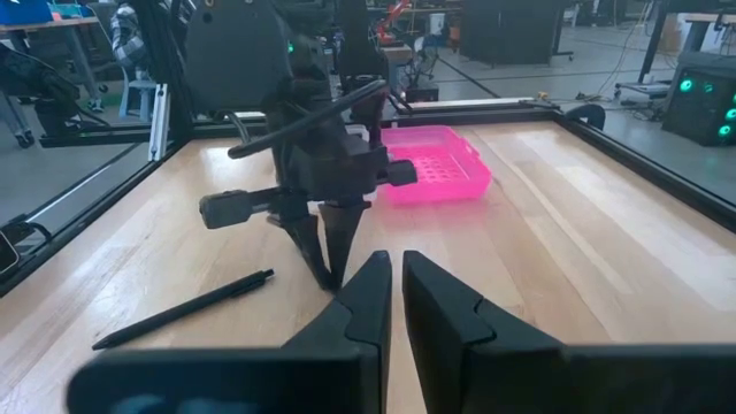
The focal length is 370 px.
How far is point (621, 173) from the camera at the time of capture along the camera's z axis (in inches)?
19.29

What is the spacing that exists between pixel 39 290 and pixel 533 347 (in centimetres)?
41.9

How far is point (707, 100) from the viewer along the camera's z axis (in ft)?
8.673

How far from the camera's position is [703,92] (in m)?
2.669

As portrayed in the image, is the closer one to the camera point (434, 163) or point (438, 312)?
point (438, 312)

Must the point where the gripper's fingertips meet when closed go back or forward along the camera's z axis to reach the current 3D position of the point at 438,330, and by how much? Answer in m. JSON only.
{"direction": "back", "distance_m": 0.036}

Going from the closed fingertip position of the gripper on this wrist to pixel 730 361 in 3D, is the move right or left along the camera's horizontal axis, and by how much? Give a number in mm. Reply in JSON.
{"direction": "right", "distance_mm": 22}

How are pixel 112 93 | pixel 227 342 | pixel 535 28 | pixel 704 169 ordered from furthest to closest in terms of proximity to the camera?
pixel 535 28 → pixel 112 93 → pixel 704 169 → pixel 227 342

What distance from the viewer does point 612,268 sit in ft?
1.048

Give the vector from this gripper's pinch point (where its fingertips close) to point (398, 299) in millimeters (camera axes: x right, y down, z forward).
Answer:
(14, 57, 186)

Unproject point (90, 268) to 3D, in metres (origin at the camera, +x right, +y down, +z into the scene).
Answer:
(-0.267, 0.061, 0.351)

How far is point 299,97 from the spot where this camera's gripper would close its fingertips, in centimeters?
18.2

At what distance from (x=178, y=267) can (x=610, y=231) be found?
426 millimetres

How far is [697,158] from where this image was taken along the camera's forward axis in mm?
2463

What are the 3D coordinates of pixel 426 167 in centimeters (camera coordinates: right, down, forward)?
(8.3, -5.3, 52.2)

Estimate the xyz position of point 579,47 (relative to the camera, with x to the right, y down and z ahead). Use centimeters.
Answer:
(282.2, -209.6, 486.4)

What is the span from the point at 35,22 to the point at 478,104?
4253 mm

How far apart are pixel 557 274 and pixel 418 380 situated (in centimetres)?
16.4

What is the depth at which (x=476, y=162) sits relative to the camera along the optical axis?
465 millimetres

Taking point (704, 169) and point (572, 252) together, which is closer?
point (572, 252)

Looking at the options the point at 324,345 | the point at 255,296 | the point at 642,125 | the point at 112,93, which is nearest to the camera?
the point at 324,345

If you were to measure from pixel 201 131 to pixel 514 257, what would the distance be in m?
0.613

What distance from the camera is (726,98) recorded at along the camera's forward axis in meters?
2.523

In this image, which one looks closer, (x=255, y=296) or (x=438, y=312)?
(x=438, y=312)

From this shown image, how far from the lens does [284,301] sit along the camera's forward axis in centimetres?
30.0

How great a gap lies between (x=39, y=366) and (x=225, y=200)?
0.168 meters

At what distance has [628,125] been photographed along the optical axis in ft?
10.107
